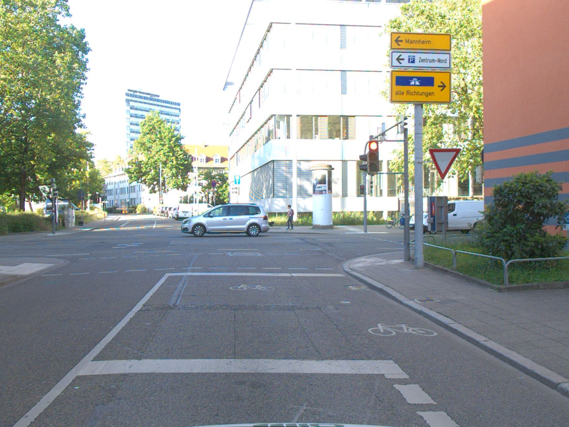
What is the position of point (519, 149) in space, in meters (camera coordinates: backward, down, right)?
(-17.99, -1.90, 7.28)

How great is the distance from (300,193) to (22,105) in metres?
22.9

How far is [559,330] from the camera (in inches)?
277

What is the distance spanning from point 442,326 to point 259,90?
52.0 meters

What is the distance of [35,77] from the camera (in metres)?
35.8

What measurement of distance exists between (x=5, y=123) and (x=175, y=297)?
33.4 metres

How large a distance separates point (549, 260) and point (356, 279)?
4.01 metres

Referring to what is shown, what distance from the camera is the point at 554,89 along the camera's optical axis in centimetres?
1630

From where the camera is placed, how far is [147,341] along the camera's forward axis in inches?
261

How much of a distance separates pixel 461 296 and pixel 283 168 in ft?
132

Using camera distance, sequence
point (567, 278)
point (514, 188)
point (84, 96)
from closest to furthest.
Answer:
1. point (567, 278)
2. point (514, 188)
3. point (84, 96)

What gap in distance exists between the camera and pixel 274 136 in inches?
1955

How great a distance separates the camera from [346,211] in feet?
149

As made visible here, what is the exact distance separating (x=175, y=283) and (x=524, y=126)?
11907 millimetres

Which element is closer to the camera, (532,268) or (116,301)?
(116,301)

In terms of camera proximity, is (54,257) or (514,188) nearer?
(514,188)

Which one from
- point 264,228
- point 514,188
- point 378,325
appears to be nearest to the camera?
point 378,325

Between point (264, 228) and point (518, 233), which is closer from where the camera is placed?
point (518, 233)

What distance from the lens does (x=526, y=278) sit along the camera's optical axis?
411 inches

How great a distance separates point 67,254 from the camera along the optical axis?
1975 cm

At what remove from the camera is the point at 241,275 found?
1328cm

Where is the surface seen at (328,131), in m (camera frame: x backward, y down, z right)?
(-55.80, -7.62, 4.24)

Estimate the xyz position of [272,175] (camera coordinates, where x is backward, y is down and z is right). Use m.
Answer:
(-49.86, -3.15, -1.01)
